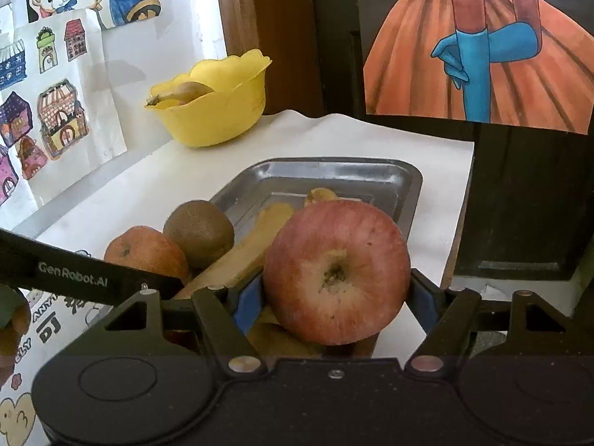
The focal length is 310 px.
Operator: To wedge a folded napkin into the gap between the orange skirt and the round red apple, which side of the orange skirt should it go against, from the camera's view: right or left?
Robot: left
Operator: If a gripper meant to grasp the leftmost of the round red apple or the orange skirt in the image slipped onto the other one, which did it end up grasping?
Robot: the orange skirt
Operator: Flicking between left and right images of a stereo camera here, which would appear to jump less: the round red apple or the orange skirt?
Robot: the orange skirt
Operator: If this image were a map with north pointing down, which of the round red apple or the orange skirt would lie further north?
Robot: the round red apple
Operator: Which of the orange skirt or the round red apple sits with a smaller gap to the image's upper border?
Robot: the orange skirt
